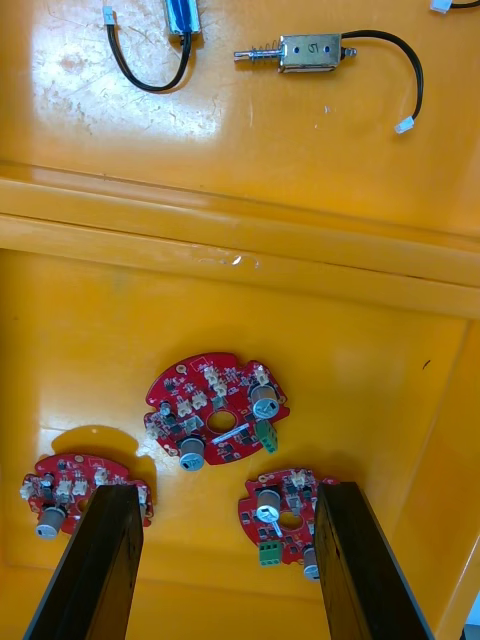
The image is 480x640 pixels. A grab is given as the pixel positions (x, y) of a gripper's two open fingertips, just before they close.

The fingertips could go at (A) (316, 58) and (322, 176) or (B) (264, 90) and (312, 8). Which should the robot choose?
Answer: B

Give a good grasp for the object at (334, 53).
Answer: [[284, 96], [286, 20]]

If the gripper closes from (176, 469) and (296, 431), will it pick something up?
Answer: Yes

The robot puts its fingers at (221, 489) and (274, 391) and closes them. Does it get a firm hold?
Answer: No

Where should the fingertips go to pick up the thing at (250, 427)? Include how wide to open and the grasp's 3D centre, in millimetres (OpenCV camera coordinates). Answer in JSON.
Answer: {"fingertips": [[221, 335], [284, 444]], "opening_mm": 90, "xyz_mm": [16, 54, 258]}

